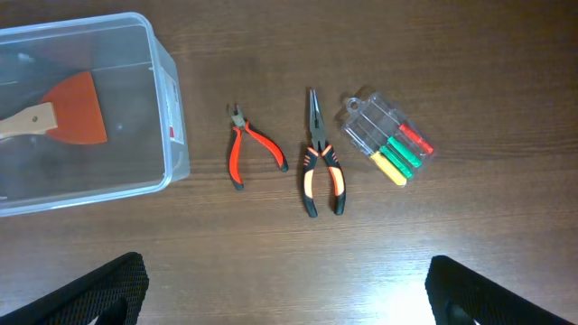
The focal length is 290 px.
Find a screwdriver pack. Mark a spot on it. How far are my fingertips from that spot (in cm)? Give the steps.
Where the fingertips would meet: at (285, 269), depth ≈ 9.5 cm
Screwdriver pack: at (386, 136), depth ≈ 39.1 cm
Forward = object depth - fingertip depth = 39.1 - 9.5 = 29.6 cm
Right of the fingertips ≈ 13.3 cm
Down from the fingertips ≈ -6.8 cm
Distance = √(forward² + right² + down²) = √(29.6² + 13.3² + (-6.8)²) = 33.2 cm
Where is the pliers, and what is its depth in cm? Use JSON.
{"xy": [241, 123], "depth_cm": 38.9}
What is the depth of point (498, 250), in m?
0.394
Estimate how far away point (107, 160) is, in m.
0.394
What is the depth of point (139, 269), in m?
0.092
